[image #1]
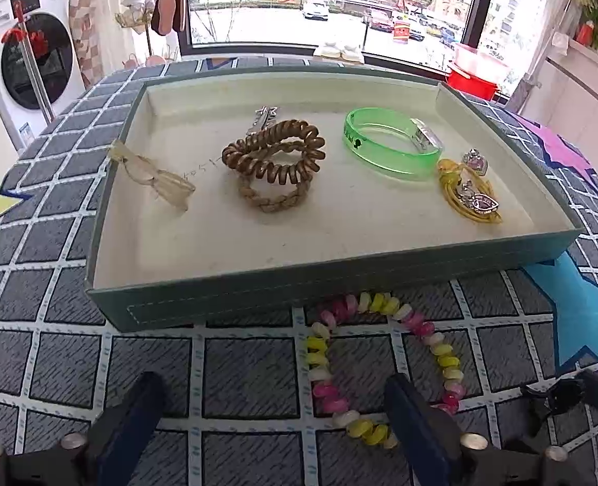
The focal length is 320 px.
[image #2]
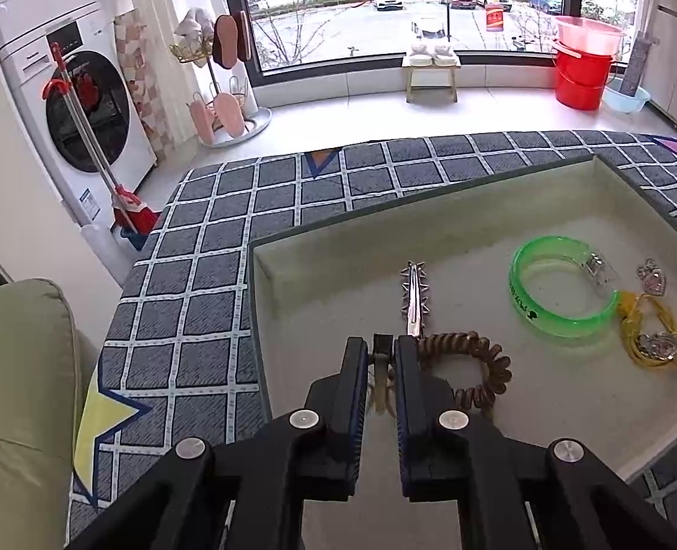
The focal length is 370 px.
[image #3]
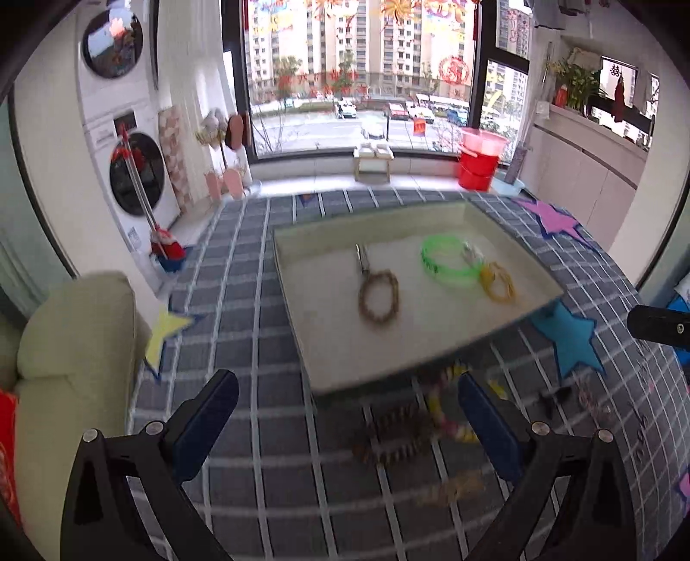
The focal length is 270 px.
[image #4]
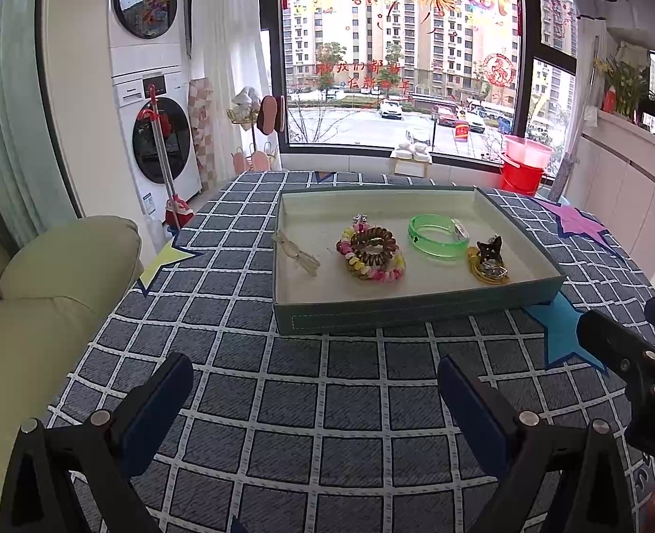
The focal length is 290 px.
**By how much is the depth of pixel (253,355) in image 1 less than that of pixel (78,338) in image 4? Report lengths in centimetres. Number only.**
20.8

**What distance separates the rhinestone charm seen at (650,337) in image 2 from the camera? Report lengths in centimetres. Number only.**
16.5

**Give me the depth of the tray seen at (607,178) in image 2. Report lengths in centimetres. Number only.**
23.8

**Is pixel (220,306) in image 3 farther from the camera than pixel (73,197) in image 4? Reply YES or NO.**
NO.

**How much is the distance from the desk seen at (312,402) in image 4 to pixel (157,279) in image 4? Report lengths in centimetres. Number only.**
21.5

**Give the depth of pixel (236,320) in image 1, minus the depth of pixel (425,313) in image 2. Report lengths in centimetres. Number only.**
-8.5

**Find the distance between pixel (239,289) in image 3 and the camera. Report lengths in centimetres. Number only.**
27.6

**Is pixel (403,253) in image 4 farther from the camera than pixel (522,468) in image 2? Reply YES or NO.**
YES.

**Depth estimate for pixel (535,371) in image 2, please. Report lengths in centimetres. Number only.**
17.7

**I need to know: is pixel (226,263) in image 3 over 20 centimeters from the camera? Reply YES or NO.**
YES.

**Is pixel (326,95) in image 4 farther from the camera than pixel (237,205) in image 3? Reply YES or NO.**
YES.

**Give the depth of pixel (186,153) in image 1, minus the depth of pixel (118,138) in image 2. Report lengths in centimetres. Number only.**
-111.4

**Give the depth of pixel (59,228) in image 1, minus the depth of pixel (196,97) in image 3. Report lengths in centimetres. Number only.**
-101.5

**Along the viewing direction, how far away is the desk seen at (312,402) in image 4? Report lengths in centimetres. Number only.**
18.1

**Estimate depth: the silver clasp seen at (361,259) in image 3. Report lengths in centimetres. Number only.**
29.9

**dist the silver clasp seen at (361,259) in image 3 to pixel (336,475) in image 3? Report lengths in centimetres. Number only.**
22.2

